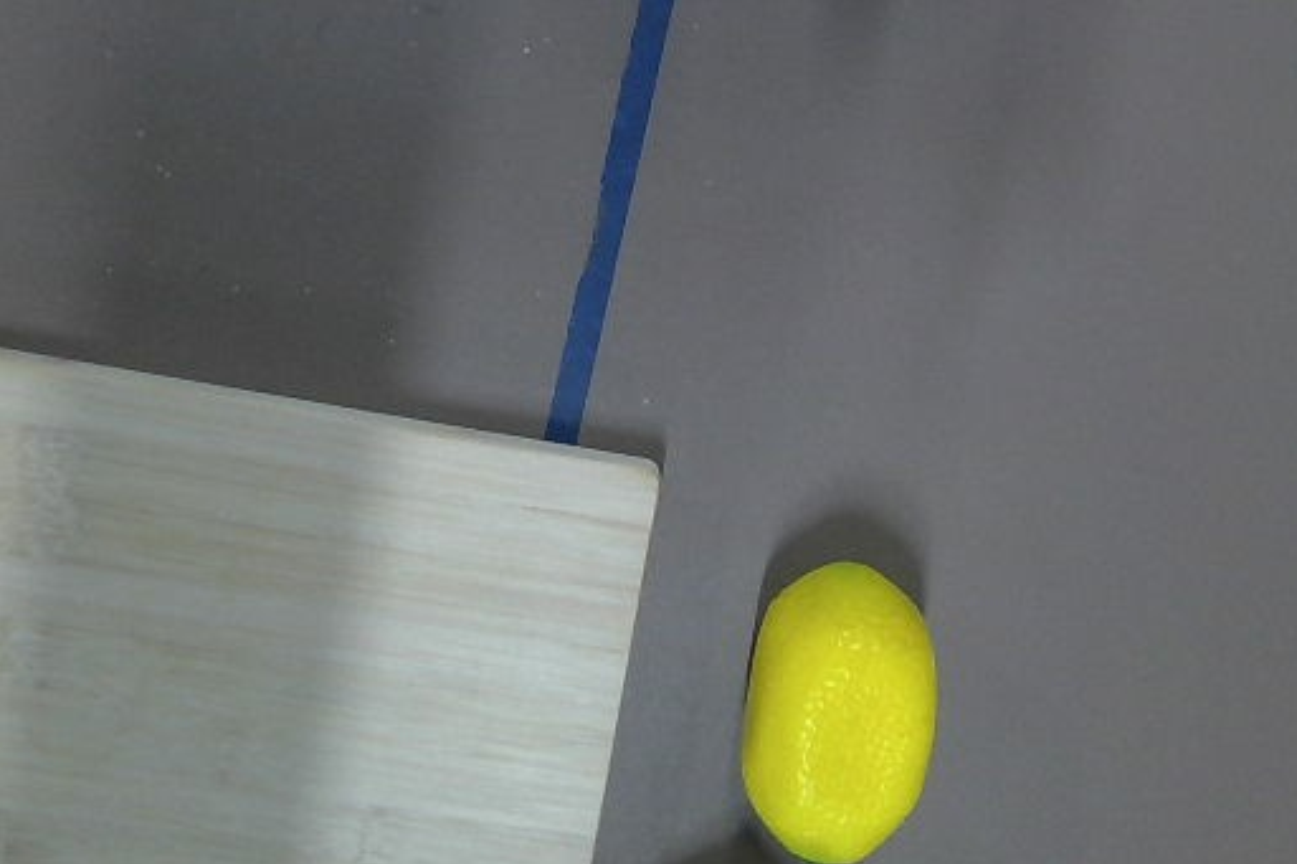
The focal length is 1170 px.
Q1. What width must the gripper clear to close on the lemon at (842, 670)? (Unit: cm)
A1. 5 cm.

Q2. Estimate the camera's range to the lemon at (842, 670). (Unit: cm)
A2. 32 cm.

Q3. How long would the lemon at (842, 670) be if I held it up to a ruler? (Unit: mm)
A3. 83 mm.

